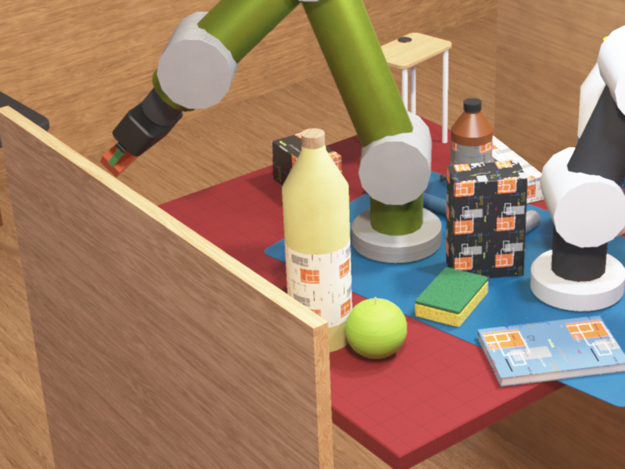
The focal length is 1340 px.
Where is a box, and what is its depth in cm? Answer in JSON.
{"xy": [487, 218], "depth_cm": 194.2}
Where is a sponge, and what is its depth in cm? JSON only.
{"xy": [451, 296], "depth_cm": 189.9}
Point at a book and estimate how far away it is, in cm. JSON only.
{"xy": [551, 350], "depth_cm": 179.4}
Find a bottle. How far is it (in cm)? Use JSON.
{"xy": [319, 236], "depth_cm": 175.0}
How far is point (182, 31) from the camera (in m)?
1.897
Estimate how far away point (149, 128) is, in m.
1.972
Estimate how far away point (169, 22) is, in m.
4.453
